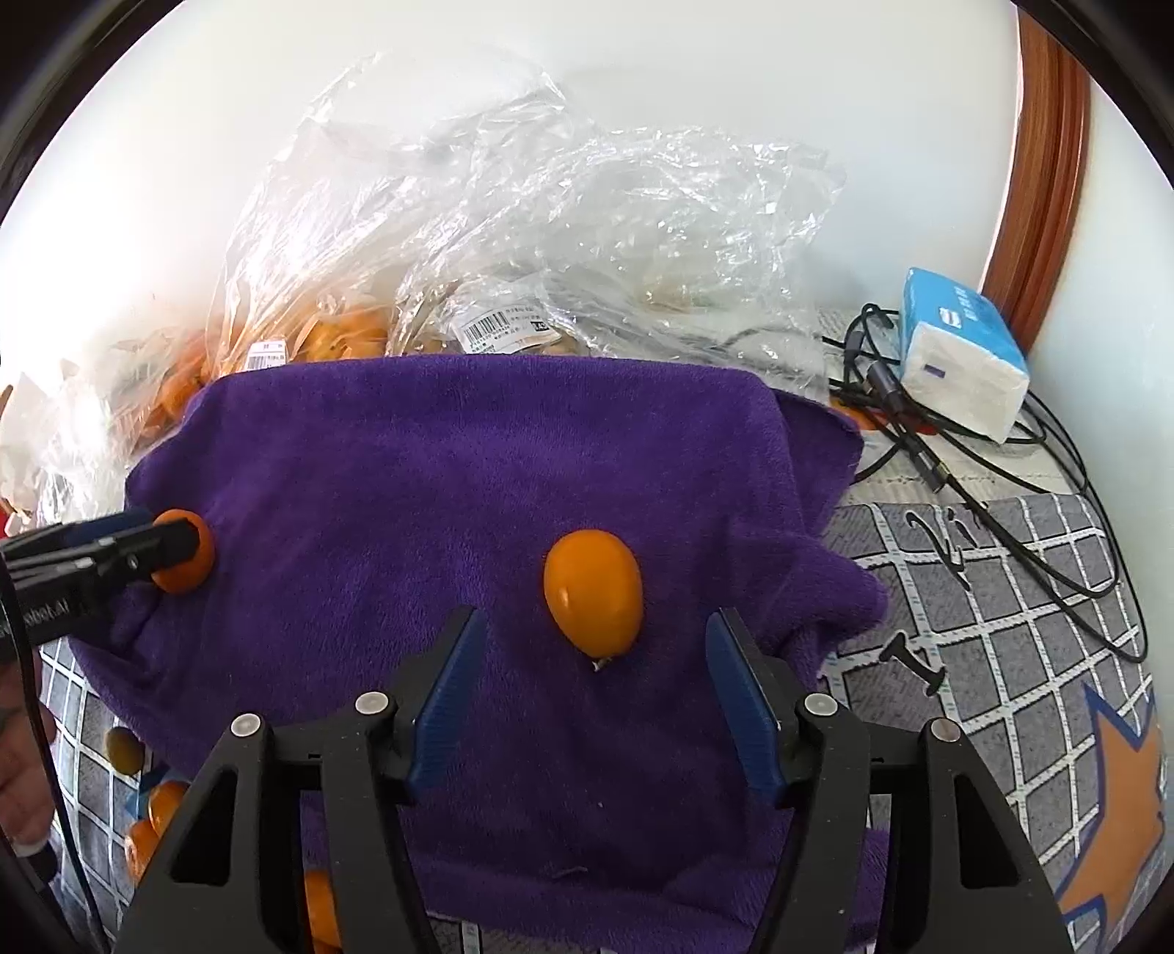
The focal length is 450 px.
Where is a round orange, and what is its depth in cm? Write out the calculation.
Location: (593, 591)
Edge pixels: (583, 529), (603, 658)
Span in pixels = sqrt((603 - 583)^2 + (658 - 529)^2) = 131 px
True span: about 4.1 cm
Depth = focal length * true span / span in pixels = 450 * 4.1 / 131 = 14.1 cm
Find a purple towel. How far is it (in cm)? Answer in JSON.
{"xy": [368, 498], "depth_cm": 18.9}
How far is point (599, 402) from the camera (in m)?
0.196
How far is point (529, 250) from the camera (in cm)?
23.6
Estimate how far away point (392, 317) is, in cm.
25.7
